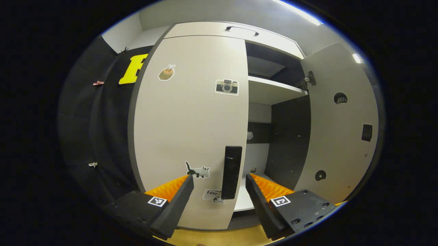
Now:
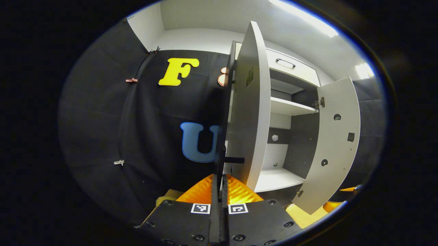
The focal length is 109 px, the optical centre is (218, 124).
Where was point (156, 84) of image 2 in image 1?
[117, 83]
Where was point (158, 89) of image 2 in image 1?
[119, 88]
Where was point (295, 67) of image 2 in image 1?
[259, 35]
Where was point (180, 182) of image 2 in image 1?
hidden
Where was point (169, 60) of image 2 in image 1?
[131, 58]
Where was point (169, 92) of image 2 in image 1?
[128, 90]
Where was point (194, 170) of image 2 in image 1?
hidden
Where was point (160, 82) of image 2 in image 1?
[120, 82]
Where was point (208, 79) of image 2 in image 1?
hidden
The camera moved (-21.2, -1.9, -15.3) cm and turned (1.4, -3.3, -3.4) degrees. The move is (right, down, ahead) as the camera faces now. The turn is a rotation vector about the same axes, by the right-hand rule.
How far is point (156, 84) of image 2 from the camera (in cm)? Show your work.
In image 1: (117, 83)
Lens distortion: too large to triangulate
Depth by eye ≈ 69.6 cm
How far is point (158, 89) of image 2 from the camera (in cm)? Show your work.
In image 1: (119, 88)
Lens distortion: too large to triangulate
Depth by eye ≈ 70.2 cm
